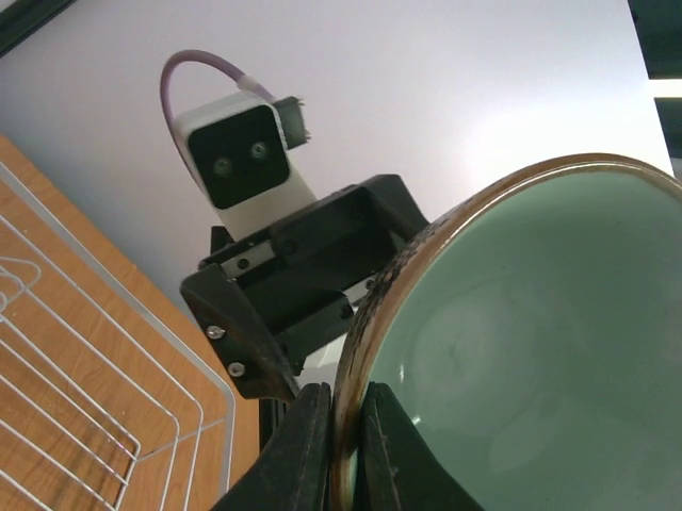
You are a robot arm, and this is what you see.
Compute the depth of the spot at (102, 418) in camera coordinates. 441 mm.
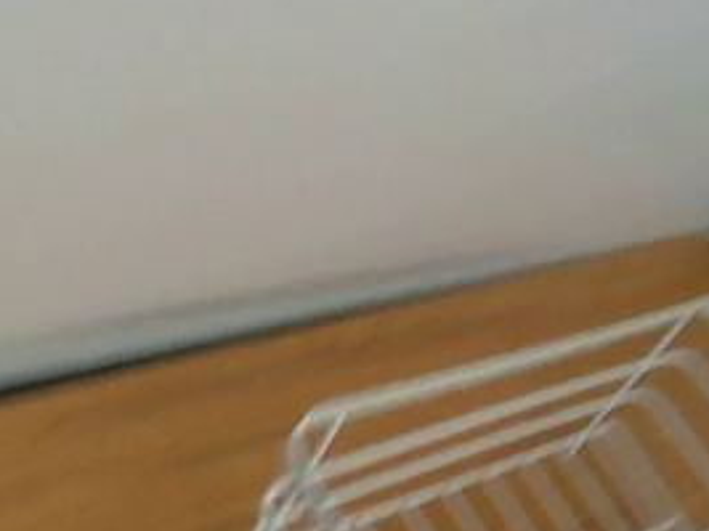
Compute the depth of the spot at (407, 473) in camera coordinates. 527 mm.
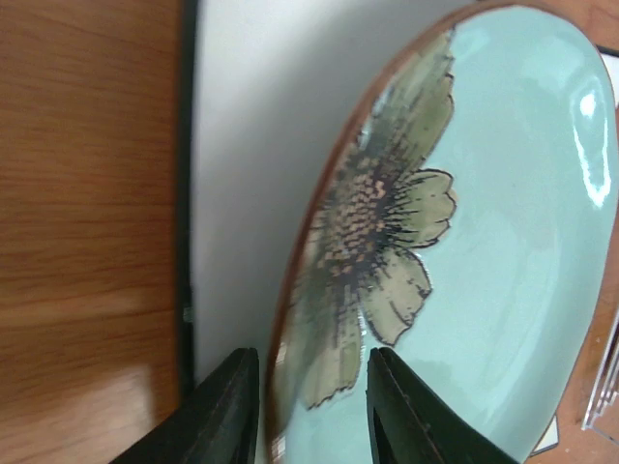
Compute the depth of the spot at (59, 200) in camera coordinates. 79 mm.
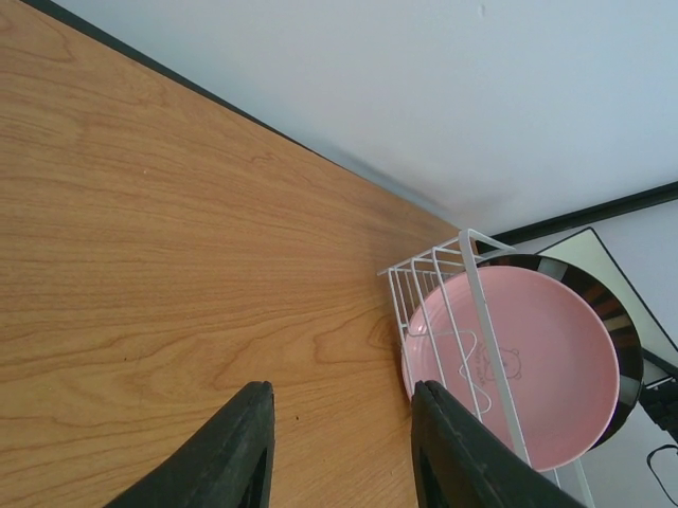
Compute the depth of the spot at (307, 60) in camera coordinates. 326 mm.
